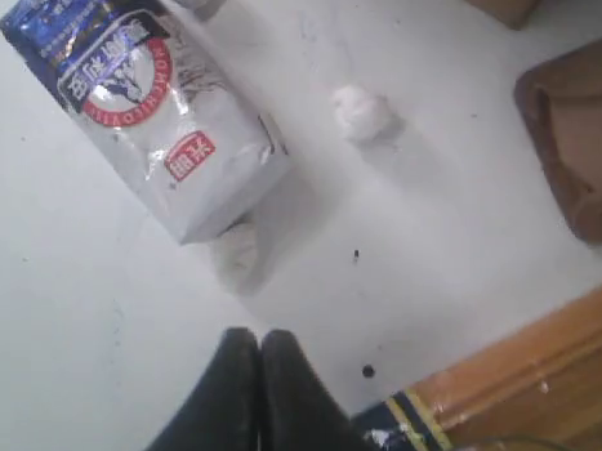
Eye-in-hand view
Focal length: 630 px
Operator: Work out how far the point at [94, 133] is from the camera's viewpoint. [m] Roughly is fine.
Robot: The point at [94, 133] sits 0.20 m from the camera.
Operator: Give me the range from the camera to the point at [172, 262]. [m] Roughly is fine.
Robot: From the lens, the point at [172, 262] is about 0.25 m away.
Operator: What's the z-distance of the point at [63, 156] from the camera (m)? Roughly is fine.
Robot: The photo places the point at [63, 156] at a depth of 0.25 m.
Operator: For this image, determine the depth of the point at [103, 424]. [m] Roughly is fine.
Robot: The distance between the camera and the point at [103, 424] comes out to 0.25 m.
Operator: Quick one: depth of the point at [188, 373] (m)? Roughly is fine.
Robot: The point at [188, 373] sits 0.24 m from the camera.
